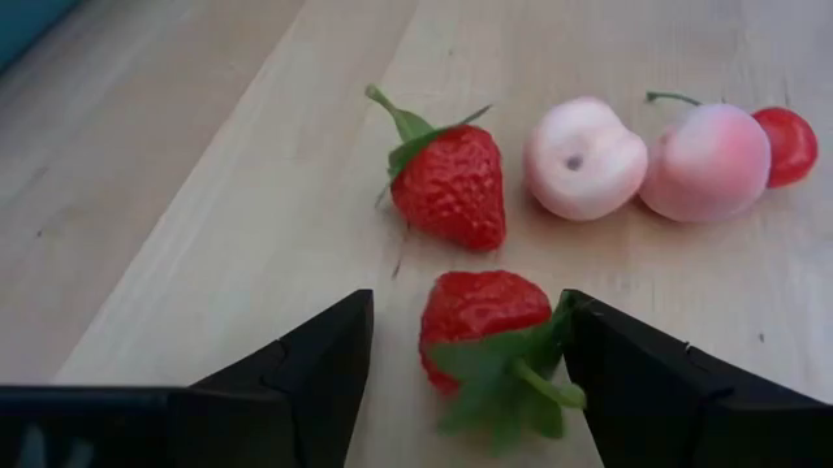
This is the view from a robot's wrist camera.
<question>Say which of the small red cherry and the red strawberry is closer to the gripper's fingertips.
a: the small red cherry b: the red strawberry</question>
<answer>b</answer>
